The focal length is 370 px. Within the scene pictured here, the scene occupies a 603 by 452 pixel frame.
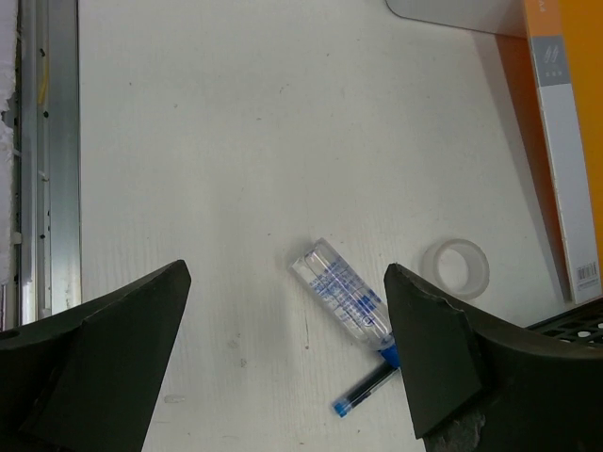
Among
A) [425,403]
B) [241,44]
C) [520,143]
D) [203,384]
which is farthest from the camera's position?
[520,143]

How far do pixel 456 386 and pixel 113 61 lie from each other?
321mm

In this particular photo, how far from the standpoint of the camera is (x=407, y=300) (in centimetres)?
12.2

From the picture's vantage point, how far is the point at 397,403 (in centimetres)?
28.2

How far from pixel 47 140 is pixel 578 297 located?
0.445 meters

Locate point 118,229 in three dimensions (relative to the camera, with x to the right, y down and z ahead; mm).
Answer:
(-133, -2, 266)

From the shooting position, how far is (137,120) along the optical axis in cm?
28.2

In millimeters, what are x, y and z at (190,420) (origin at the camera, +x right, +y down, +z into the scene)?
(-77, 130, 253)

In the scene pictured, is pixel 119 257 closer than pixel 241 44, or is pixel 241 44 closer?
pixel 119 257

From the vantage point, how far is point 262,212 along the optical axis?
0.288 m

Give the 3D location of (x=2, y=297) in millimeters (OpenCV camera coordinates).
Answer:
(-196, 43, 239)

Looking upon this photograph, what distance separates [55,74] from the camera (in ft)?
0.920

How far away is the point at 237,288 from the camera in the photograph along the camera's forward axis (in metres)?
0.274

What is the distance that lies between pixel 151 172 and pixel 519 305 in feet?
1.063

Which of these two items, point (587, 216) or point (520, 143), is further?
point (520, 143)

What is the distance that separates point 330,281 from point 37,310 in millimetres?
201

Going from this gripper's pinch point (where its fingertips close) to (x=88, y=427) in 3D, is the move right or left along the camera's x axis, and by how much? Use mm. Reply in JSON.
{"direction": "left", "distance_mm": 41}

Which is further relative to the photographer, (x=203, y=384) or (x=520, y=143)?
(x=520, y=143)

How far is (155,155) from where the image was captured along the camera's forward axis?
0.280 metres

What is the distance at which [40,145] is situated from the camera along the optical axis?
270mm

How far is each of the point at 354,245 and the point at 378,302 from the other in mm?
49

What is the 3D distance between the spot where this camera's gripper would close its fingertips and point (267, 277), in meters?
0.133

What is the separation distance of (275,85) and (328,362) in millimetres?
228

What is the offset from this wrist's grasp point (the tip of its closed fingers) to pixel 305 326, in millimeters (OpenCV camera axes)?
(9, 55, 130)

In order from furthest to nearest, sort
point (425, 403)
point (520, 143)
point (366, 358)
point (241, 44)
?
1. point (520, 143)
2. point (241, 44)
3. point (366, 358)
4. point (425, 403)

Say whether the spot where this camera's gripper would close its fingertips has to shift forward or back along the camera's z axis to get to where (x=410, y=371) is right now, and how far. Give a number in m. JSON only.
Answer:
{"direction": "back", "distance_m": 0.030}

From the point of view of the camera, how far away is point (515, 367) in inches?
2.44
